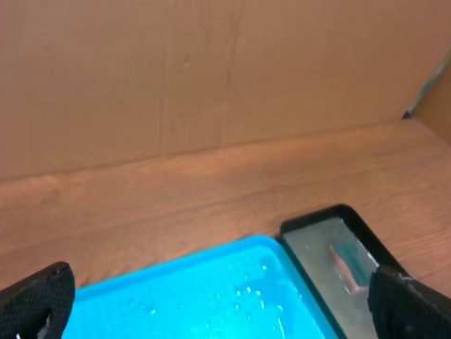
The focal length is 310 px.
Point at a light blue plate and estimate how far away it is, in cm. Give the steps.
Location: (230, 292)
Edge pixels: (85, 287), (306, 287)
Apparent size = 306 - 85 = 221 px
Real size: about 36.8 cm
Depth = focal length * real size / apparent size = 310 * 36.8 / 221 = 51.6 cm
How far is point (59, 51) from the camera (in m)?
0.481
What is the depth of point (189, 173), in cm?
70.0
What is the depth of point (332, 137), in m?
0.886
